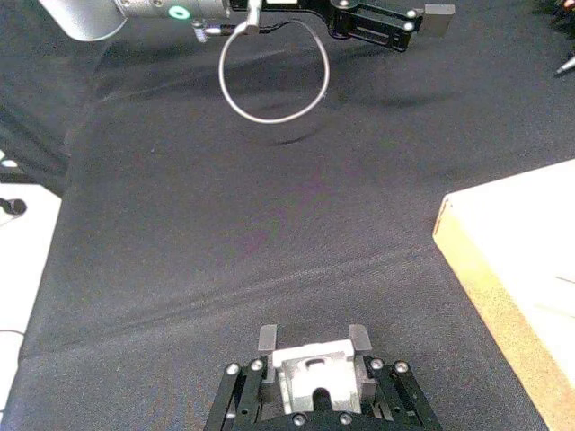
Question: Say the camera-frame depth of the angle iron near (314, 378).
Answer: Approx. 14.2 centimeters

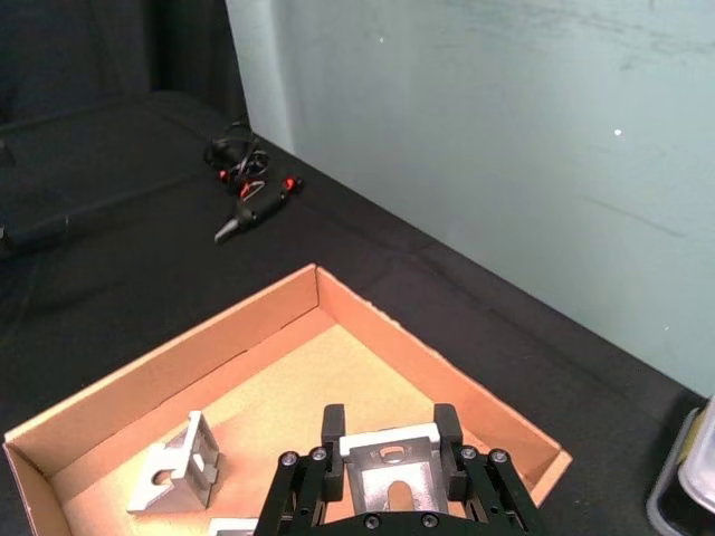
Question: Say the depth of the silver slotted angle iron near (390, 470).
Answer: Approx. 14.6 centimeters

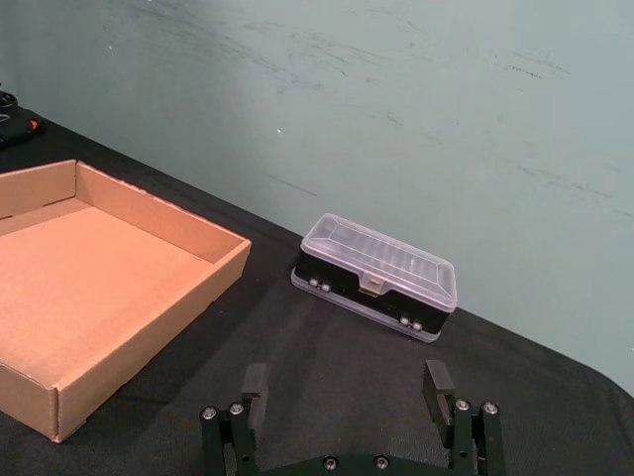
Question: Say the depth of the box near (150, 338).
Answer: Approx. 24.2 centimeters

